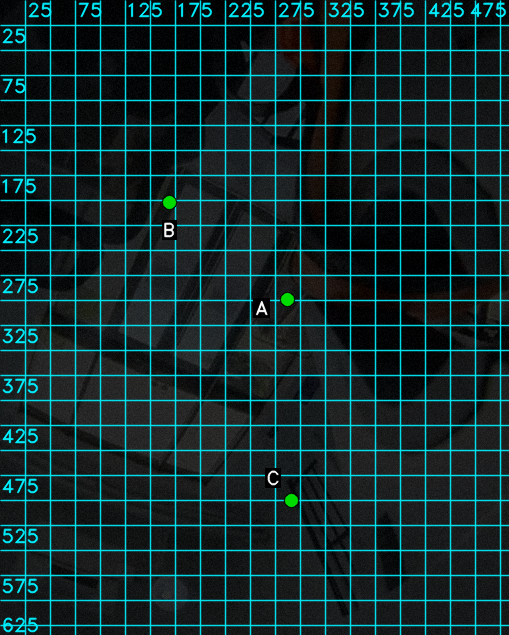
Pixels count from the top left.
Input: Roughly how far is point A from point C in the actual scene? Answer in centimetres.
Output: 357.6 cm
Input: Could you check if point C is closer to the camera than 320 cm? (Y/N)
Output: N
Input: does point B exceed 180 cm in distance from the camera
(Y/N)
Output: Y
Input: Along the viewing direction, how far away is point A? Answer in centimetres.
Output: 300.5 cm
